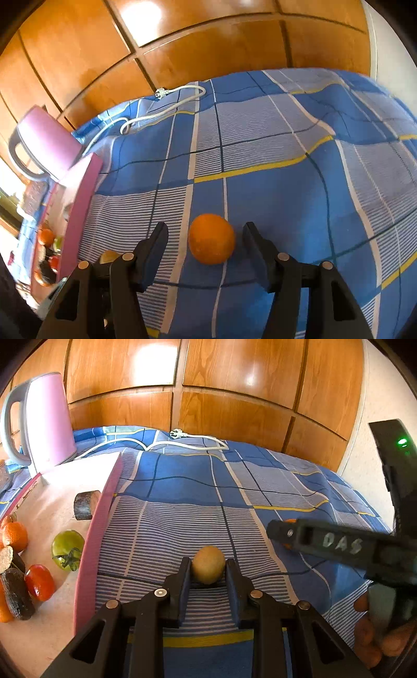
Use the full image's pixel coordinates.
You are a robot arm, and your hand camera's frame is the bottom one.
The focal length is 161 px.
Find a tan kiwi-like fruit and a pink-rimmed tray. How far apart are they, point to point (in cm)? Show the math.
Tan kiwi-like fruit: pixel (208, 565), depth ≈ 10.8 cm
Pink-rimmed tray: pixel (91, 548), depth ≈ 9.5 cm
Gap in the image plane ≈ 8.8 cm
Depth gap = 10.8 − 9.5 = 1.3 cm
Distance = √(gap in the image plane² + depth gap²) = √(8.8² + 1.3²) = 8.9 cm
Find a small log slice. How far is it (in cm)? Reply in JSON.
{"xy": [84, 509], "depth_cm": 11.6}
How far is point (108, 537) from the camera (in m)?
0.13
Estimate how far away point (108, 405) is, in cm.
30.9
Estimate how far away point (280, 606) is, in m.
0.07
